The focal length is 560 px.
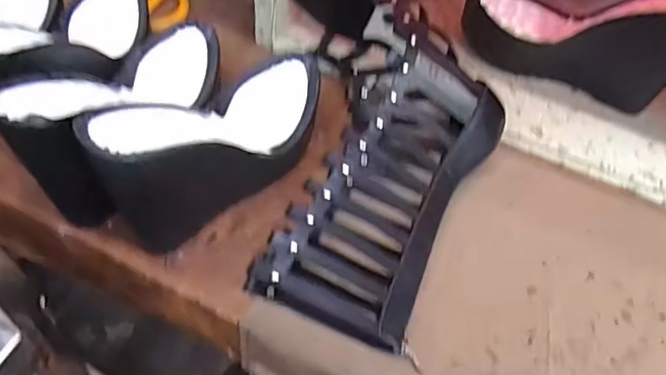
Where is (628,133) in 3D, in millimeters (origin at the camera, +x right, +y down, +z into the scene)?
(306, -56, 579)

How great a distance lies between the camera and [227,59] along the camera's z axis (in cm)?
61.0

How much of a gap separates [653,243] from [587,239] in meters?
0.061

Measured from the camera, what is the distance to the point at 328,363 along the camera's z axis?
16.08 inches

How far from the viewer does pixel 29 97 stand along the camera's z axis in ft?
1.215

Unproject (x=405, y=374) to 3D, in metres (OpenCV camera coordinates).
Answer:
(0.053, 0.136, 0.405)

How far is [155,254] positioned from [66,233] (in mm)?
77

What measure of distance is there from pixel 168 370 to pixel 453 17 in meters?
0.775

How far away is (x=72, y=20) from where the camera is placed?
1.791 ft

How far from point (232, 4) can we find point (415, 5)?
24.9cm

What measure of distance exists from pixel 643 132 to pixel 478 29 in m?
0.205

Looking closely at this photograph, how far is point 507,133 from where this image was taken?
56.7cm

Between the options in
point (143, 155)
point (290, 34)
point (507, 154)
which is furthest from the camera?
point (290, 34)

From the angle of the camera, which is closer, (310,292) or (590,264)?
(310,292)

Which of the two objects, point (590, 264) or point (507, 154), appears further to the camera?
point (507, 154)

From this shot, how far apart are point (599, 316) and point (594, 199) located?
124 millimetres

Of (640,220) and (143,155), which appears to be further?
(640,220)

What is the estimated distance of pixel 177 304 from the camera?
1.461 ft

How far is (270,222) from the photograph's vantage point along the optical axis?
18.98 inches

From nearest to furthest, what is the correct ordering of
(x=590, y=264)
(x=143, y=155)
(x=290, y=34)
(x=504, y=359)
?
(x=143, y=155)
(x=504, y=359)
(x=590, y=264)
(x=290, y=34)

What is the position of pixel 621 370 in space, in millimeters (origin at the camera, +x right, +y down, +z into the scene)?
(220, 140, 425)

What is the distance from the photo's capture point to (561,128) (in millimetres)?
577

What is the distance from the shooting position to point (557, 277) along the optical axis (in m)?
0.468
